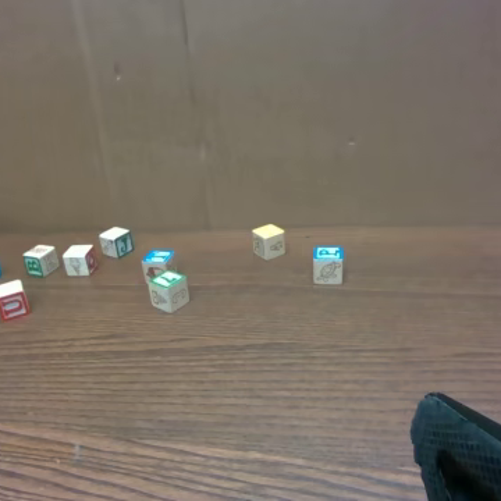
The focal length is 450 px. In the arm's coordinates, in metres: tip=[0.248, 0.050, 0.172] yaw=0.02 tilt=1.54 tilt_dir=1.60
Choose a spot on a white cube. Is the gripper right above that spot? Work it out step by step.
White cube: at (267, 235)
Going straight down, the gripper lands: below the image
Offset right in the image ≈ 0.060 m
Offset up in the image ≈ 0.415 m
Image right, in the arm's axes = (cos(yaw), sin(yaw)) = (cos(0.02), sin(0.02)) = (1.000, 0.020)
Image up, in the arm's axes = (-sin(yaw), cos(yaw)) = (-0.020, 1.000)
Move = offset right × image right + offset up × image up = 0.060 × (1.000, 0.020) + 0.415 × (-0.020, 1.000) = (0.052, 0.416) m
Target = tip + move = (0.248, 0.050) + (0.052, 0.416) = (0.300, 0.466) m
Distance to move = √(0.052² + 0.416²) = 0.419 m
Lined up (within 0.02 m)? 0.419 ≥ 0.02, so no
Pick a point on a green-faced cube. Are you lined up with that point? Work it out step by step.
Green-faced cube: at (169, 287)
Going straight down, the gripper lands: below the image
Offset right in the image ≈ -0.052 m
Offset up in the image ≈ 0.324 m
Image right, in the arm's axes = (cos(yaw), sin(yaw)) = (cos(0.02), sin(0.02)) = (1.000, 0.020)
Image up, in the arm's axes = (-sin(yaw), cos(yaw)) = (-0.020, 1.000)
Move = offset right × image right + offset up × image up = -0.052 × (1.000, 0.020) + 0.324 × (-0.020, 1.000) = (-0.058, 0.323) m
Target = tip + move = (0.248, 0.050) + (-0.058, 0.323) = (0.190, 0.373) m
Distance to move = √((-0.058)² + 0.323²) = 0.328 m
Lined up (within 0.02 m)? 0.328 ≥ 0.02, so no
